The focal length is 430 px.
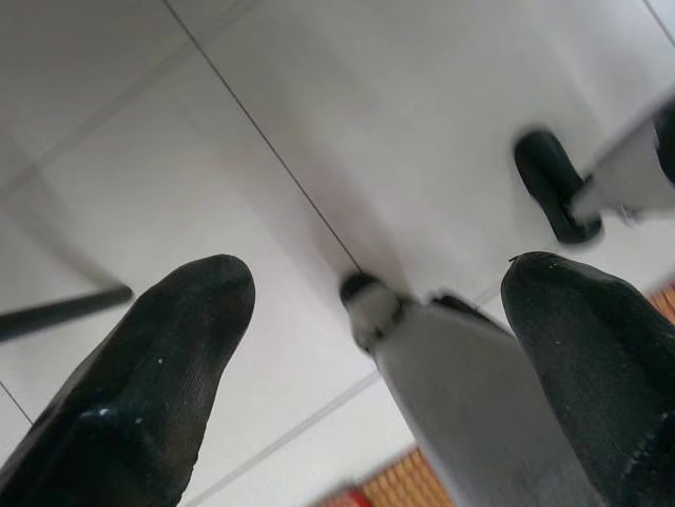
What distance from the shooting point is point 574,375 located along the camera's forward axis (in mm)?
74

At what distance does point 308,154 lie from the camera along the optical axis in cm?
64.2

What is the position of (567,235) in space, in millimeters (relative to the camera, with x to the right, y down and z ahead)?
(340, -26, 635)

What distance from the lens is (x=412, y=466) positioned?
65.6 cm

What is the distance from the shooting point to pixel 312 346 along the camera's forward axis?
648 mm

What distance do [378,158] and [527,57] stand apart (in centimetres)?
27.7

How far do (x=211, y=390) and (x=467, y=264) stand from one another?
2.004ft

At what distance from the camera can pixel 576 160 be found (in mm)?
653

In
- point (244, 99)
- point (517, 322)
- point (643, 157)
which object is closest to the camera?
point (517, 322)

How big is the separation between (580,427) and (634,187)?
44.8cm

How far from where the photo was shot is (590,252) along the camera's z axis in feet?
2.203

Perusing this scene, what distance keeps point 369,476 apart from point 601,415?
2.210ft

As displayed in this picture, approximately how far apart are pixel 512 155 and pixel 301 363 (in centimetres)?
45.4

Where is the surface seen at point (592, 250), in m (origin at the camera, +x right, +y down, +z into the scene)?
(0.397, -0.002, 0.669)

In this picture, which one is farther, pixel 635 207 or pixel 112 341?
pixel 635 207

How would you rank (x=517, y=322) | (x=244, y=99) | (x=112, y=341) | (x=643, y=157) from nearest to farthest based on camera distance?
(x=112, y=341), (x=517, y=322), (x=643, y=157), (x=244, y=99)

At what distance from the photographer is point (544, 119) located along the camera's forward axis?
648 millimetres

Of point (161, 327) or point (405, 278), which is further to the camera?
point (405, 278)

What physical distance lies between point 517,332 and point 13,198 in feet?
2.638

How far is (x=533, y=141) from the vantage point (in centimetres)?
63.4

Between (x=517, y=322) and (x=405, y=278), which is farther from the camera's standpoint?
(x=405, y=278)

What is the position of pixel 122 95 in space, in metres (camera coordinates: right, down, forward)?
(-0.337, -0.241, 0.647)

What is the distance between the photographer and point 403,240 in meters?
0.645
